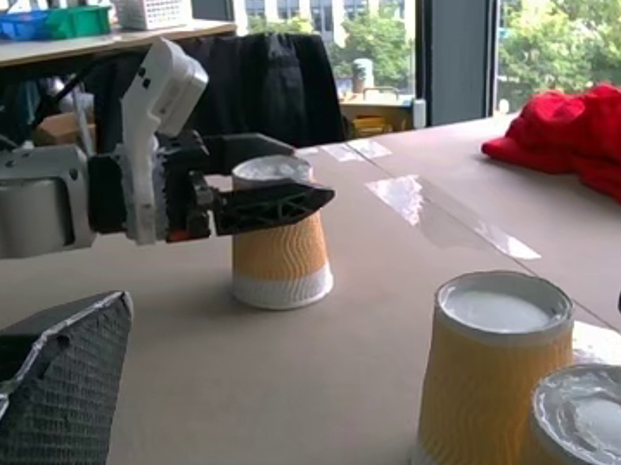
### The spot at pixel (x=339, y=165) from the spot at pixel (x=398, y=414), distance, in inches? A rough figure will do. Number only.
16

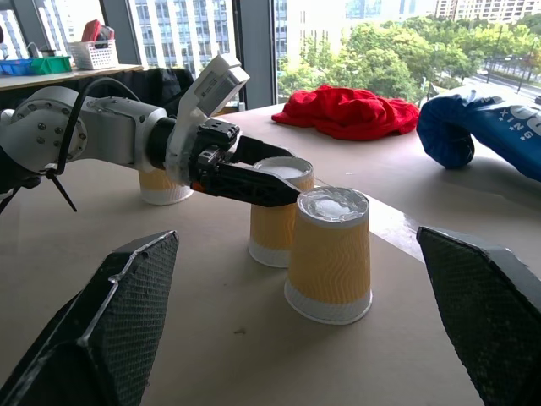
### The spot at pixel (x=90, y=317) from the spot at pixel (x=482, y=222), distance, in inches? A rough figure will do. Number only.
16

